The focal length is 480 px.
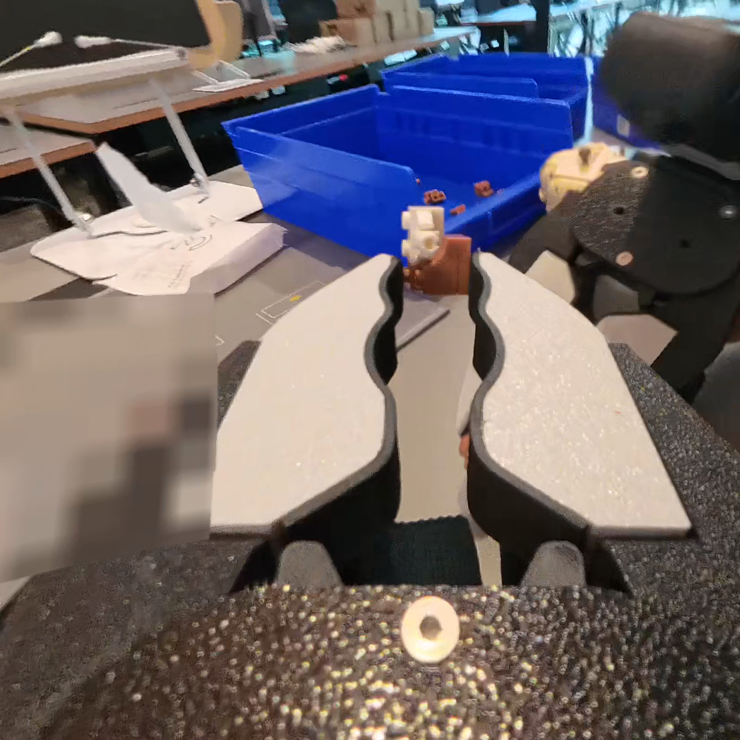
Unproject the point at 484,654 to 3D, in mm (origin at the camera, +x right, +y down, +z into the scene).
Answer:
(12, 27, 51)

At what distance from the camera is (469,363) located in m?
0.31

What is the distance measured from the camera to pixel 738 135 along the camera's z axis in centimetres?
12.3

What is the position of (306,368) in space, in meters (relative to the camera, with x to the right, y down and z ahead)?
(-0.010, -0.002, 0.090)

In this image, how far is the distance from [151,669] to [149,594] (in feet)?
0.04

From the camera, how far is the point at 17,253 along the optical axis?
1.824 feet

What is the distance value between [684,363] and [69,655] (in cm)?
18.6

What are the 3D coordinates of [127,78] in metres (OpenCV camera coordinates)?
(-0.254, -0.317, 0.515)

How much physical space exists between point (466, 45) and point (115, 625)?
4.20 m

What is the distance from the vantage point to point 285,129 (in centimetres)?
52.6

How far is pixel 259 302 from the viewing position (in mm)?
406

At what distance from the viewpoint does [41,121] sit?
169.6 cm

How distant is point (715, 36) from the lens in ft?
0.33

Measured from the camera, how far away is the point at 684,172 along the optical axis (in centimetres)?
17.6

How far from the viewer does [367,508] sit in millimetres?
75
